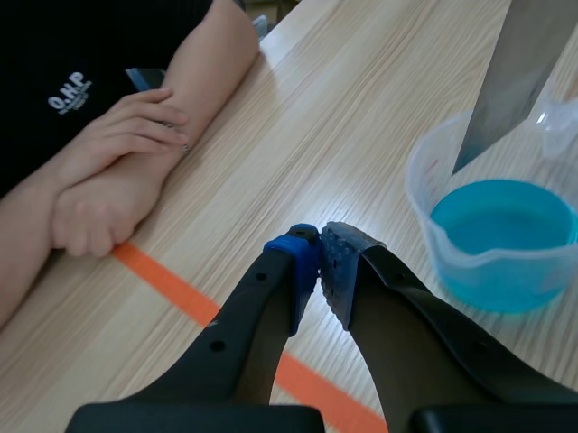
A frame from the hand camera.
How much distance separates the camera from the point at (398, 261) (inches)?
3.7 in
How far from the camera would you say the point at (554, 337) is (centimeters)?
18.9 cm
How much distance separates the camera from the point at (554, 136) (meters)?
0.260 m
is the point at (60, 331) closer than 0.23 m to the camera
Nope
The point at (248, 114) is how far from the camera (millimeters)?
421 mm
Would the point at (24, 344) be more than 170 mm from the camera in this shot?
Yep
